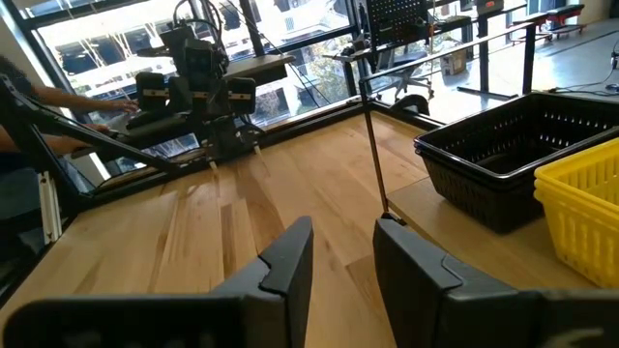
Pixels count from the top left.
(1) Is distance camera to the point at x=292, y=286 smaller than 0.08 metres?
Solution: Yes.
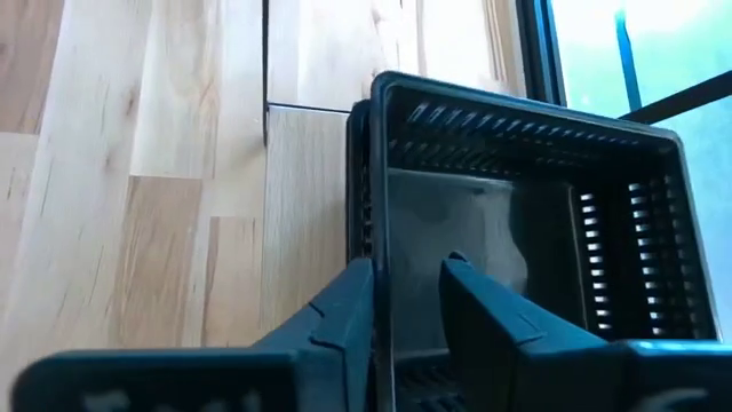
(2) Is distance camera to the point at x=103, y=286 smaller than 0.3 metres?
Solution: Yes.
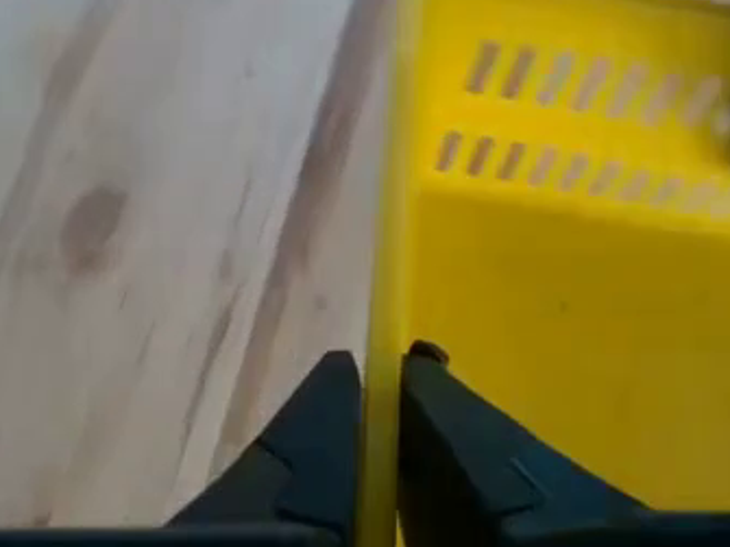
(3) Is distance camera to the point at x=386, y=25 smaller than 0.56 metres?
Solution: Yes.
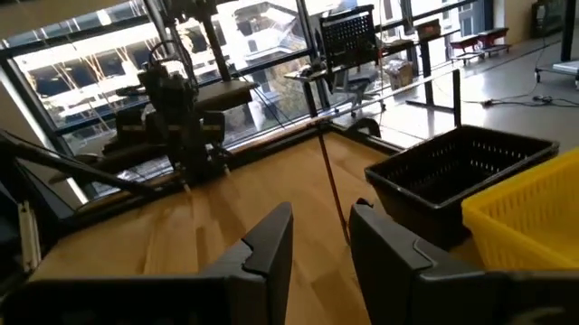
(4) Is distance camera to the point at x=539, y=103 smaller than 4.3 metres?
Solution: Yes.
